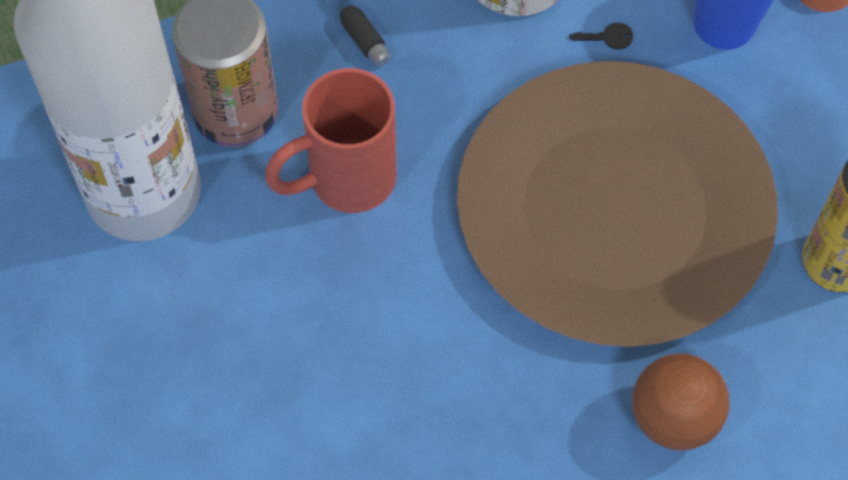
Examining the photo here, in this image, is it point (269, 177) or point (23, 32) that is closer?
point (23, 32)

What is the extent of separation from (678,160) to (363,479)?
13.54 inches

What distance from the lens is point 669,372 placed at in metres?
1.077

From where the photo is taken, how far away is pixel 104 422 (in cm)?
112.7

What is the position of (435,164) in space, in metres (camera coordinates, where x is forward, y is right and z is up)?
(1.217, 0.009, 0.058)

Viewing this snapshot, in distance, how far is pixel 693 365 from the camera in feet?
3.542

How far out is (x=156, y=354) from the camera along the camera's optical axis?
1149mm

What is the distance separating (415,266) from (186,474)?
0.225 m

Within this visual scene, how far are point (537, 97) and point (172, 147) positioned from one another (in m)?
0.291

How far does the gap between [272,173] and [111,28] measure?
20.4 centimetres

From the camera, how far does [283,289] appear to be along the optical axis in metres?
1.172

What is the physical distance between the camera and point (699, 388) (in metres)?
1.069

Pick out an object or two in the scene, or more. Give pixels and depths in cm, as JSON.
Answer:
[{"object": "mug", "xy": [346, 121], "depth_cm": 119.9}, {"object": "plug", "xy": [364, 35], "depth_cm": 124.5}]

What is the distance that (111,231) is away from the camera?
46.61 inches

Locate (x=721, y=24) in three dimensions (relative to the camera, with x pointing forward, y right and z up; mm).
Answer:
(1226, 229, 166)

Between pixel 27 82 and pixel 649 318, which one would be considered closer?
pixel 649 318

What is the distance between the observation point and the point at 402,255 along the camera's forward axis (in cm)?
118.4

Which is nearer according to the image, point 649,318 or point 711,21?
point 649,318
